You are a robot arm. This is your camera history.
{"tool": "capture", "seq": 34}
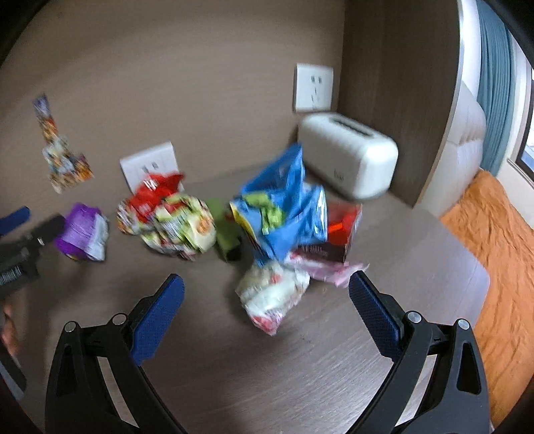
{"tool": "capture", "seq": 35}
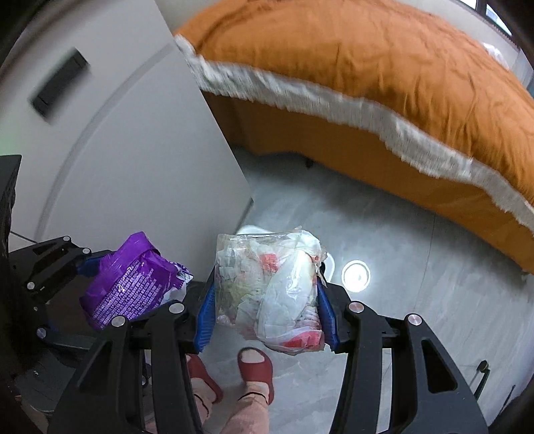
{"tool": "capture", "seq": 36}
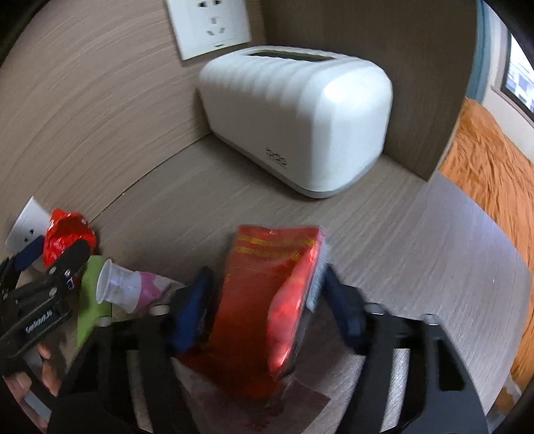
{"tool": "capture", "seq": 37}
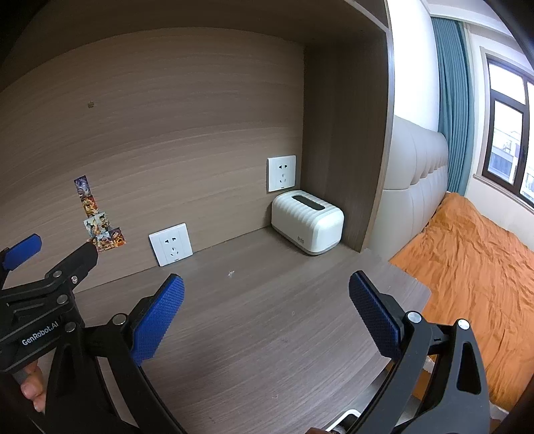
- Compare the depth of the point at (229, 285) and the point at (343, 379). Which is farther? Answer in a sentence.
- Of the point at (229, 285) and the point at (343, 379), the more remote from the camera is the point at (229, 285).
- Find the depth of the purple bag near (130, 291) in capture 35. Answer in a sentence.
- The photo places the purple bag near (130, 291) in capture 35 at a depth of 115 mm.
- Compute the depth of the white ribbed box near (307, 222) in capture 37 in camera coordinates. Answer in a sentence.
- The z-distance from the camera to the white ribbed box near (307, 222) in capture 37 is 428 mm.
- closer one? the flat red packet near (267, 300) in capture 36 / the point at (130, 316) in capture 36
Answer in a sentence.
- The flat red packet near (267, 300) in capture 36 and the point at (130, 316) in capture 36 differ in depth, and the closer of them is the flat red packet near (267, 300) in capture 36.
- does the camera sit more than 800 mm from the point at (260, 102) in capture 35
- no
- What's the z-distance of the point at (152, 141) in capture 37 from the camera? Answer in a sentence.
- Relative to the camera, the point at (152, 141) in capture 37 sits at a depth of 307 mm.
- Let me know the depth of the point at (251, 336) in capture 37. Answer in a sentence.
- Along the camera's viewing axis, the point at (251, 336) in capture 37 is 285 mm out.
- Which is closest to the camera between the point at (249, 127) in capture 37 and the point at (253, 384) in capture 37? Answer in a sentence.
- In the depth comparison of the point at (249, 127) in capture 37 and the point at (253, 384) in capture 37, the closer one is the point at (253, 384) in capture 37.
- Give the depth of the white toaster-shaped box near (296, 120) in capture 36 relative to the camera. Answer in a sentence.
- The white toaster-shaped box near (296, 120) in capture 36 lies at roughly 108 mm from the camera.
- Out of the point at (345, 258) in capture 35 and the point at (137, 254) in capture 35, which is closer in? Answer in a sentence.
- Between the point at (345, 258) in capture 35 and the point at (137, 254) in capture 35, the lens is nearest to the point at (137, 254) in capture 35.
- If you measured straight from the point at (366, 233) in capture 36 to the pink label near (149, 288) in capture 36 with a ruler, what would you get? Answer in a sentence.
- Taking depth into account, the point at (366, 233) in capture 36 and the pink label near (149, 288) in capture 36 are 155 mm apart.
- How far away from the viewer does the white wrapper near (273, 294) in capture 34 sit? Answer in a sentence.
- Measured from the camera, the white wrapper near (273, 294) in capture 34 is 159 mm away.
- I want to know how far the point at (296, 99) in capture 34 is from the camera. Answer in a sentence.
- Looking through the camera, the point at (296, 99) in capture 34 is about 312 mm away.
